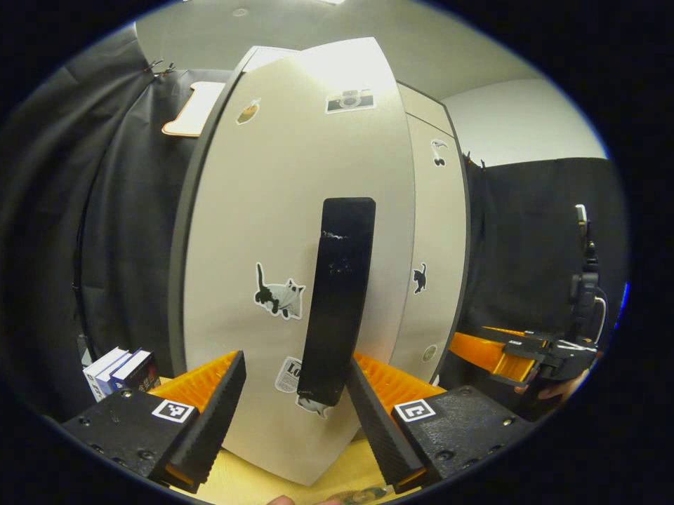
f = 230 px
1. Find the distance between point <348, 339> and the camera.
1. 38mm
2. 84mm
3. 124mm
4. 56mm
3
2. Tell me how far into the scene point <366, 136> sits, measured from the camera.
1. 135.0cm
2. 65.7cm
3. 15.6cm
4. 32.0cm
3
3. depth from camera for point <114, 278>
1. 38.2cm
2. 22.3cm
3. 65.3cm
1
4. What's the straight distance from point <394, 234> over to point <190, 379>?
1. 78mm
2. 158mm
2
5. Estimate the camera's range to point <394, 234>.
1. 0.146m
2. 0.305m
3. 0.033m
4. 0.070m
1
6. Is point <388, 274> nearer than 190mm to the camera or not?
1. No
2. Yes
2
